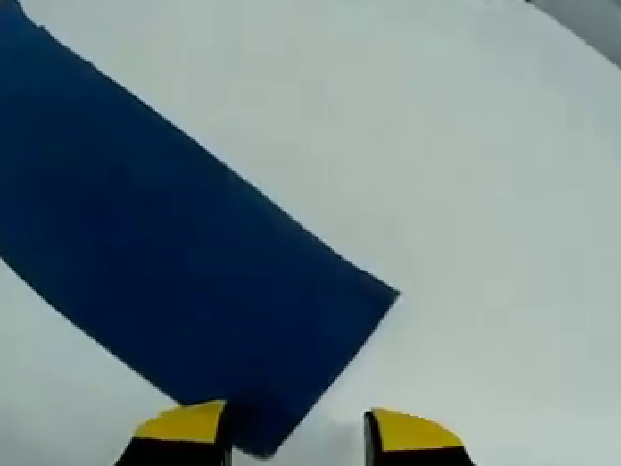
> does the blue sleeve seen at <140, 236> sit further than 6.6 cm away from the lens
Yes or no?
yes
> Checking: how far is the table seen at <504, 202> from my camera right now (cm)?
21.7 cm
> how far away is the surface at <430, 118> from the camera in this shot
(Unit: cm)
24.4 cm
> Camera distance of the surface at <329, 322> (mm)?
147 mm
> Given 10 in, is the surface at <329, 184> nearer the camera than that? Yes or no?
yes
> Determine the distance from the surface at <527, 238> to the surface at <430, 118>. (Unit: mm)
103 mm
